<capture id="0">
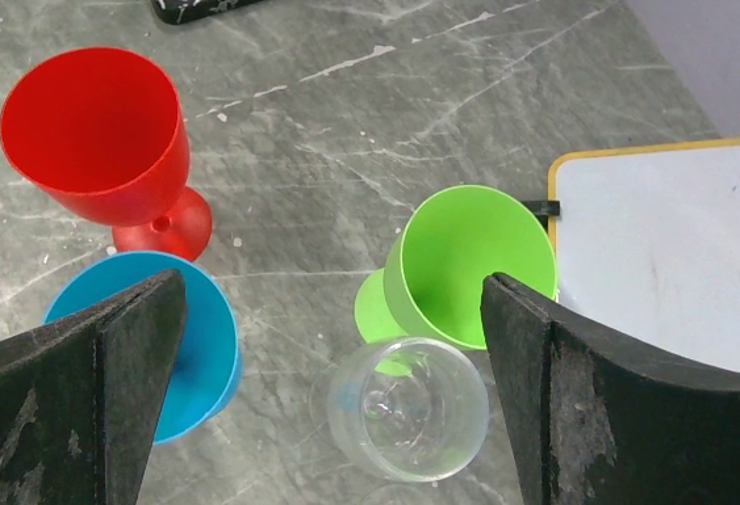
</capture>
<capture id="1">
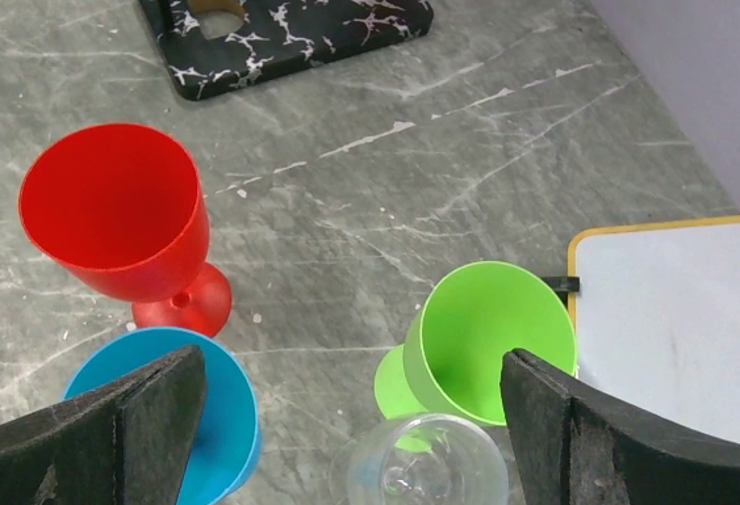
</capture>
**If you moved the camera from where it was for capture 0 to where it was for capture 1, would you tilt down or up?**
up

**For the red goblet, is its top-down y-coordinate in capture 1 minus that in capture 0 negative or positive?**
positive

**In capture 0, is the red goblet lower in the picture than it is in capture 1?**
no

